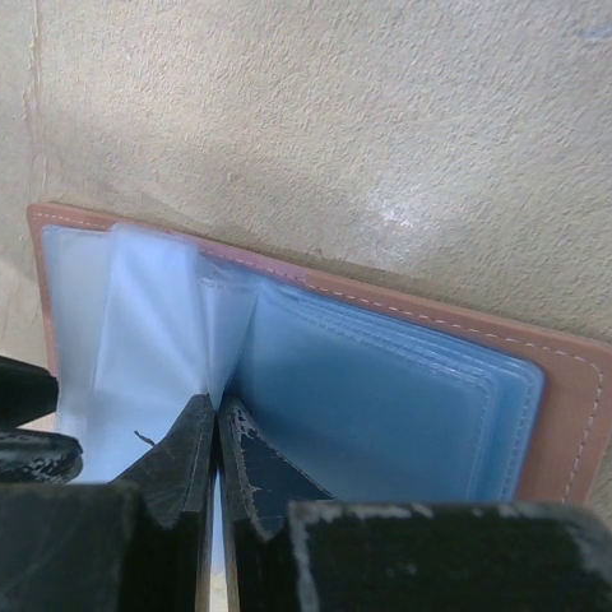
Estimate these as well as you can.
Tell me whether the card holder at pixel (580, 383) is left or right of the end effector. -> right
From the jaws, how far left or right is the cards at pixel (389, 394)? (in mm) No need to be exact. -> 35mm to the right
